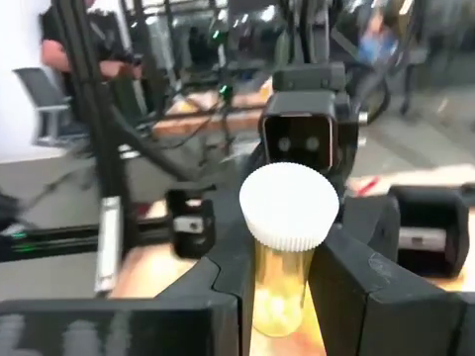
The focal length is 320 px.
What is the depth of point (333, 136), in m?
0.192
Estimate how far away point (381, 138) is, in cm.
361.0
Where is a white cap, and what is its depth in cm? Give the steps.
Position in the image: (288, 197)
Edges: (242, 184), (330, 228)
Size in the image = √((330 - 242)² + (228 - 184)²) = 98 px
Actual size ≈ 2.4 cm
Distance = focal length × actual size / size in the image = 320 × 2.4 / 98 = 7.8 cm
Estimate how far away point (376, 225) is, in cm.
16.6
